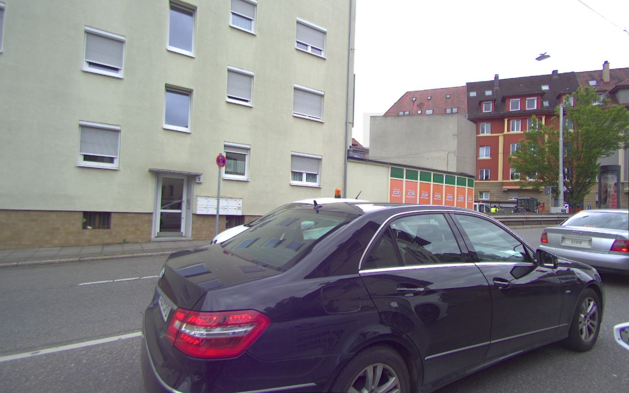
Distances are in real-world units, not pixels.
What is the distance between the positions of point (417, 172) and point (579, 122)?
16.4 m

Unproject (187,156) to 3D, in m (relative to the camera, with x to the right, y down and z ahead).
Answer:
(-4.73, -1.50, 11.80)

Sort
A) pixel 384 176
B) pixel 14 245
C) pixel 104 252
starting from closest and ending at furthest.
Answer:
pixel 104 252 < pixel 14 245 < pixel 384 176

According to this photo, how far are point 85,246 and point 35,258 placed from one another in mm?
1830

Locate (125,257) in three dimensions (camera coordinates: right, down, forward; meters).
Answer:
(-5.05, 1.48, 8.52)

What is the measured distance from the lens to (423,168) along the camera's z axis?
18.8m

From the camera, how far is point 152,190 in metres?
11.2

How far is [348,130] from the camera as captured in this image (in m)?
15.8

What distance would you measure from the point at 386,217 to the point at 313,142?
12772 millimetres

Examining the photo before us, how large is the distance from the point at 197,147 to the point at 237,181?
6.33ft

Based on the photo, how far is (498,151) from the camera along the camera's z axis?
46761 mm

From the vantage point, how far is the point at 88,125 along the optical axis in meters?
10.3

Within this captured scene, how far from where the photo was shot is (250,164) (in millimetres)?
13132

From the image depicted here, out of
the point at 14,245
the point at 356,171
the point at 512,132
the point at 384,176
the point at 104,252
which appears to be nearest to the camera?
the point at 104,252

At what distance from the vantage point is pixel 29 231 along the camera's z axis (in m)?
9.46

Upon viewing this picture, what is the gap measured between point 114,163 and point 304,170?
7328mm

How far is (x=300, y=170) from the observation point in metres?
14.7

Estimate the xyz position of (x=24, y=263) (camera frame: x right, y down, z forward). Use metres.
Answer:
(-6.92, 1.47, 7.63)

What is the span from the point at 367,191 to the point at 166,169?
9587mm

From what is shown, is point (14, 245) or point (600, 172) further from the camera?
point (600, 172)

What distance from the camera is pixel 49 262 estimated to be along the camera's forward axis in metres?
7.76

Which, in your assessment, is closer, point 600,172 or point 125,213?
point 125,213

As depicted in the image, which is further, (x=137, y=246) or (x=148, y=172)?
(x=148, y=172)
